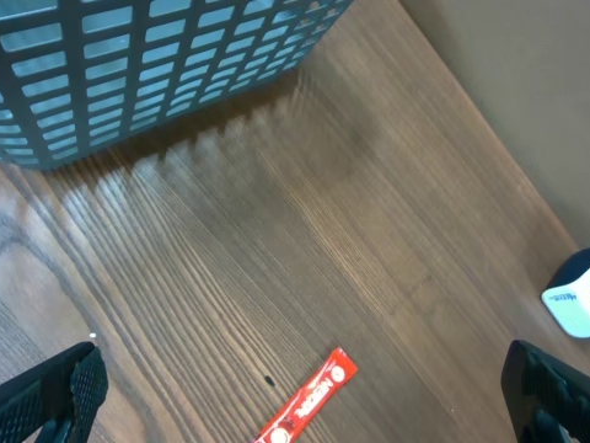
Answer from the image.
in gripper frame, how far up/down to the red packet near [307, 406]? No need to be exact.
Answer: Move the gripper 0.27 m down.
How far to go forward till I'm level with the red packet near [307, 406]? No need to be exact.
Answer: Around 0.20 m to go.
